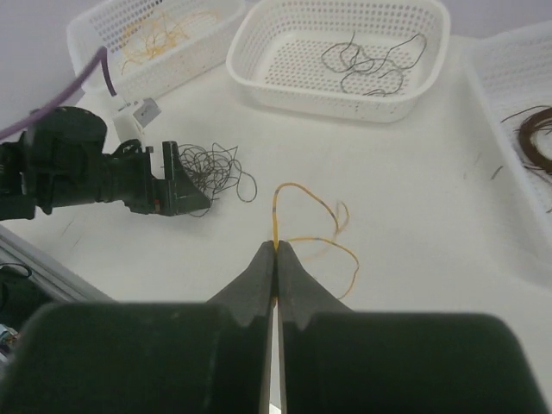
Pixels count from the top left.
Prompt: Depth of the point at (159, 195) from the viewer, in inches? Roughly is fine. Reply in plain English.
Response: Along the camera's viewing axis, the point at (159, 195) is 18 inches out.

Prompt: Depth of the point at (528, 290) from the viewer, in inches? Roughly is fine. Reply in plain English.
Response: Along the camera's viewing axis, the point at (528, 290) is 17 inches out.

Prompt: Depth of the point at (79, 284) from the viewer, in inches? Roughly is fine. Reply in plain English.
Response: Along the camera's viewing axis, the point at (79, 284) is 22 inches out.

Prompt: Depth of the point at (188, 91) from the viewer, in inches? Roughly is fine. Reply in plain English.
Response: Along the camera's viewing axis, the point at (188, 91) is 28 inches out.

